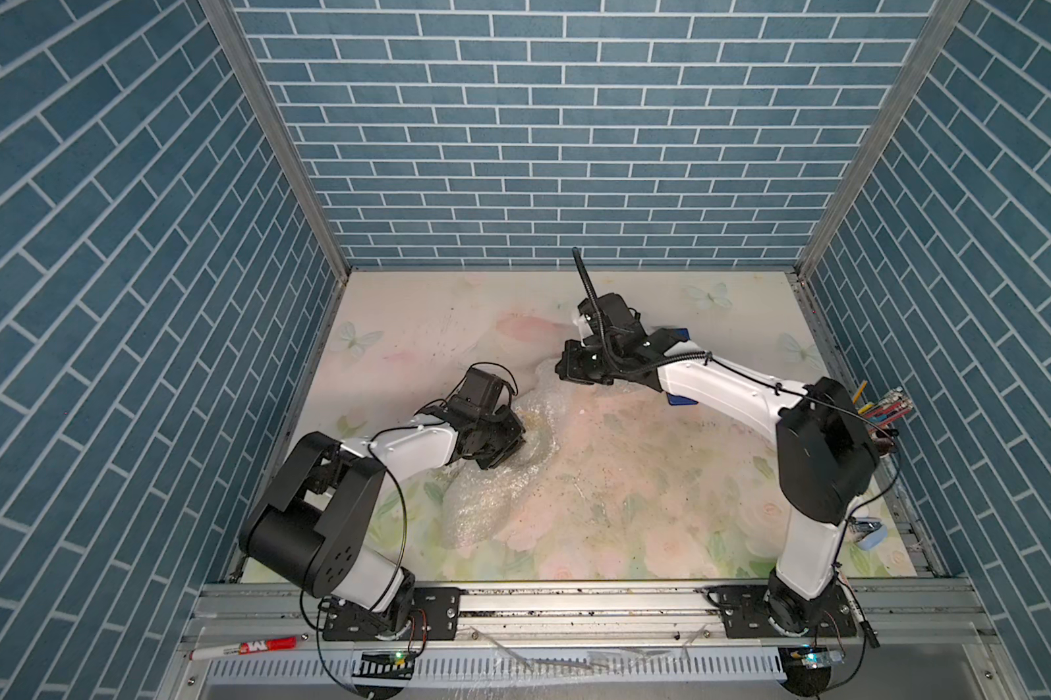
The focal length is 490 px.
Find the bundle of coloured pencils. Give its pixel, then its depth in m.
(896, 403), 0.798 m
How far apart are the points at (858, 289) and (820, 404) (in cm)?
66.2
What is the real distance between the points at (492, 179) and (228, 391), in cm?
64.6
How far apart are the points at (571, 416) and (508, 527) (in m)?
0.228
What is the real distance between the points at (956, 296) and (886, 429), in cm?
24.9
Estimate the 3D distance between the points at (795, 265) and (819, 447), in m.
0.904
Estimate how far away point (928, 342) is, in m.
0.861
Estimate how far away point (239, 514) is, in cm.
87.0
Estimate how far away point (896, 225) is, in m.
0.943
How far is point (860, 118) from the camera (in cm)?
96.8
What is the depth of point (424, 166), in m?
1.043
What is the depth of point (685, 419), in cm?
97.1
